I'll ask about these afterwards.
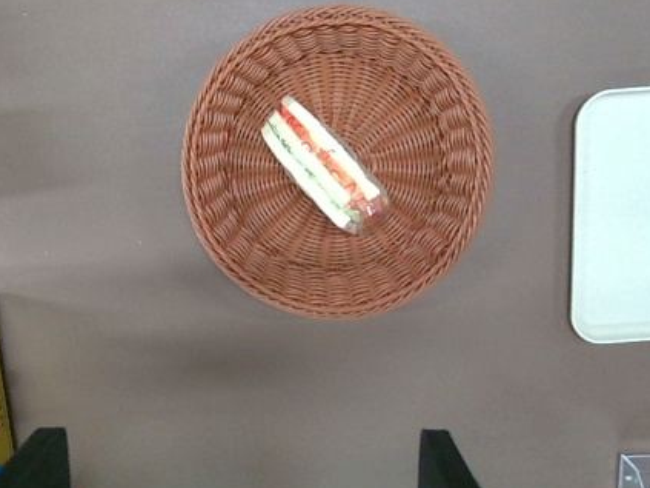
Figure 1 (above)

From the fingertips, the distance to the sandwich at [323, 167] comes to 37 centimeters.
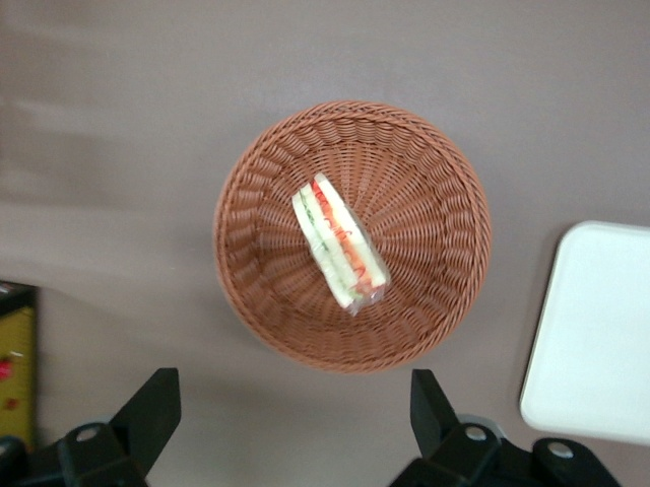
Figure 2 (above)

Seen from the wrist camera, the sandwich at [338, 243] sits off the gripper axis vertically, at 2 centimeters up.
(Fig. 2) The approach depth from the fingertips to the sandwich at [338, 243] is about 21 centimeters.
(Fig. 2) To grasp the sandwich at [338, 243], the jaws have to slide right.
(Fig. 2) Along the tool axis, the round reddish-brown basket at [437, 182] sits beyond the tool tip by 29 centimeters.
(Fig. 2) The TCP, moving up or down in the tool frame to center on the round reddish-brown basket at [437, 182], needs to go 8 centimeters up.
